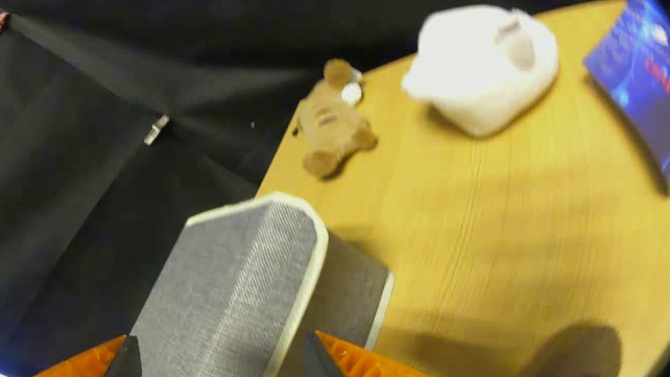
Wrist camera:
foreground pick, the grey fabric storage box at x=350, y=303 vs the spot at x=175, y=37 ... grey fabric storage box at x=350, y=303
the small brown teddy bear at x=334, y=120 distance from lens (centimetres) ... 52.4
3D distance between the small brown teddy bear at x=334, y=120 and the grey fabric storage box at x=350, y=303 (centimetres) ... 32.9
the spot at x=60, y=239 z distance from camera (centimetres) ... 69.9
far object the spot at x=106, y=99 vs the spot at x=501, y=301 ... spot at x=106, y=99
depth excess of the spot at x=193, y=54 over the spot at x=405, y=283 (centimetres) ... 43.9
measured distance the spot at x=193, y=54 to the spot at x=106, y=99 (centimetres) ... 36.0
